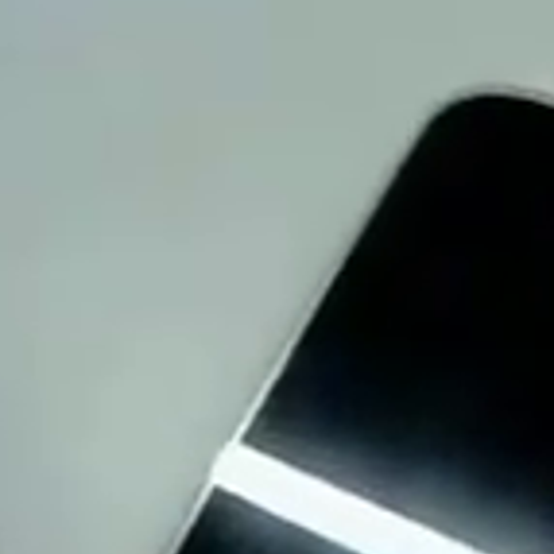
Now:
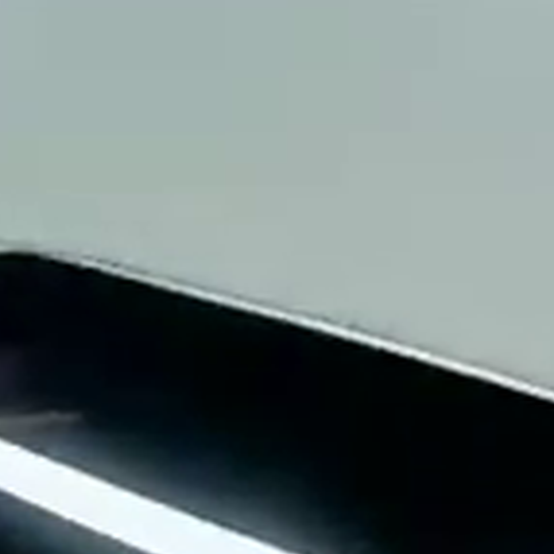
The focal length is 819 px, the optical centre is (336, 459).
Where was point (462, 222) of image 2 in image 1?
out of view
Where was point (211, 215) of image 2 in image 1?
out of view
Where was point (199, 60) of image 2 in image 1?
out of view
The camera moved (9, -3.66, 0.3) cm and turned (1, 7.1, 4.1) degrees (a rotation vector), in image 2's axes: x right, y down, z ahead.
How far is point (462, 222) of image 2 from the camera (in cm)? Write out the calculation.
Match in image 1: out of view, so can't triangulate
Estimated depth ≈ 17.5 cm
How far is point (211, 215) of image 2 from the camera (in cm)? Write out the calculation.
Match in image 1: out of view, so can't triangulate
Estimated depth ≈ 18.4 cm
